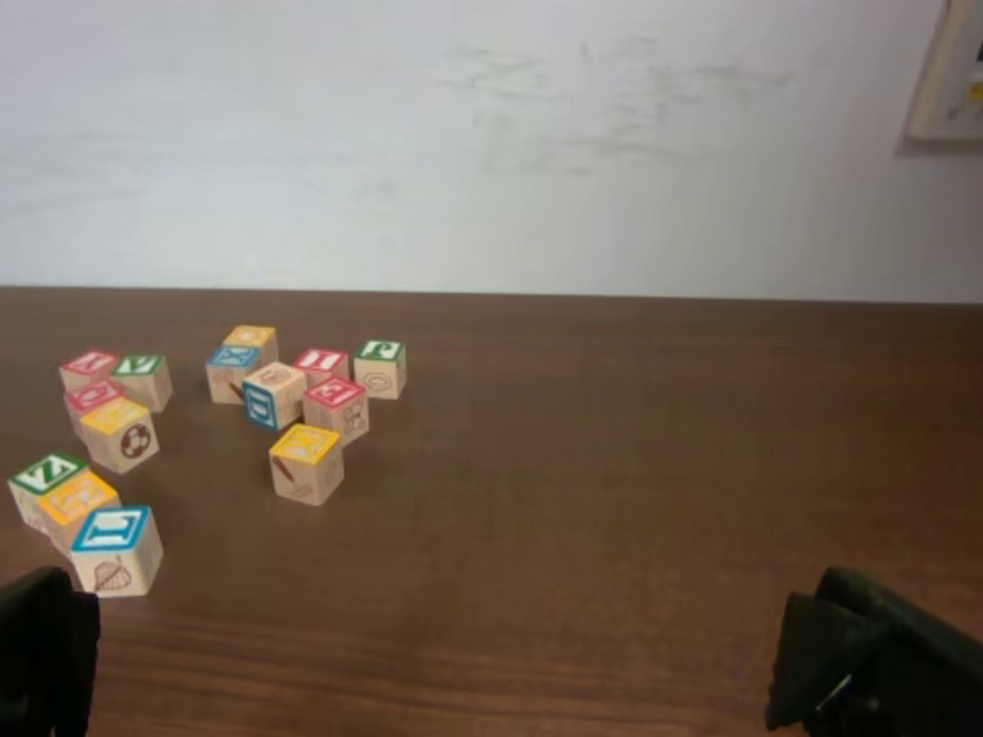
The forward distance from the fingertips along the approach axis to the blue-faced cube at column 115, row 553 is 0.17 metres.
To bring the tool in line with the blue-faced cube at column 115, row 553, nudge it left.
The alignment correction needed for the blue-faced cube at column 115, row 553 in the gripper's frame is 0.13 metres to the left and 0.13 metres down.
